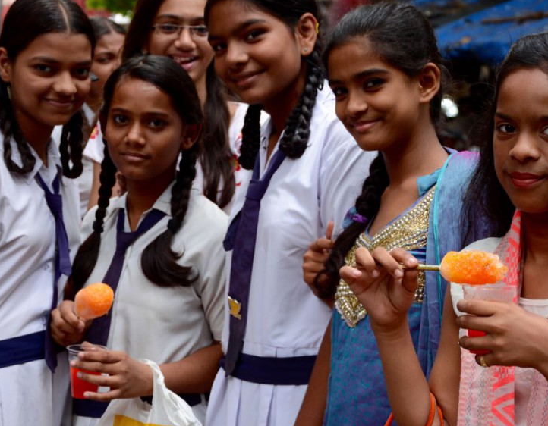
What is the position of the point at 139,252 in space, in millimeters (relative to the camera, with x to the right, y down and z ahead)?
(-444, 129, 2936)

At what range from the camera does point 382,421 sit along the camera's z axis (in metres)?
2.22

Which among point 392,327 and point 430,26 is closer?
point 392,327

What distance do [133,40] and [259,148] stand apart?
4.11 feet

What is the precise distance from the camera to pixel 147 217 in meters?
3.00

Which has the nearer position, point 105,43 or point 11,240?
point 11,240

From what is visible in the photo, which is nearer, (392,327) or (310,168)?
(392,327)

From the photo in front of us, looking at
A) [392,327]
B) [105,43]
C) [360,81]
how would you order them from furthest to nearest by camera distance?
[105,43] → [360,81] → [392,327]

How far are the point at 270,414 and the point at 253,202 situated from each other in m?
0.65

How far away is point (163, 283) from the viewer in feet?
9.32

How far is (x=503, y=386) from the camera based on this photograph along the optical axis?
1844mm

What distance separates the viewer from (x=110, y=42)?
4904mm

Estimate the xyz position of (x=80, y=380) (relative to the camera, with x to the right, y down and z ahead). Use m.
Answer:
(-0.58, 0.51, 2.71)

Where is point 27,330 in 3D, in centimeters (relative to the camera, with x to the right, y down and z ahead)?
(-78, 38, 284)

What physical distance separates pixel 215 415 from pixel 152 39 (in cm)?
177

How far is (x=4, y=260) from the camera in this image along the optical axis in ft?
9.21

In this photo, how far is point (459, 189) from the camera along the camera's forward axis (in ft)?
7.30

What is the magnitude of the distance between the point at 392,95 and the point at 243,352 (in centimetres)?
94

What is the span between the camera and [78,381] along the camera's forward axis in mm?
2720

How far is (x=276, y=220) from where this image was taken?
8.78ft

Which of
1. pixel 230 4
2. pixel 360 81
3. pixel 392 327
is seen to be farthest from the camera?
pixel 230 4

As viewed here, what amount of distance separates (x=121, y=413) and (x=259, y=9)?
133 cm

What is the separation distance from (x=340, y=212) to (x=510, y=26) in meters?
9.32
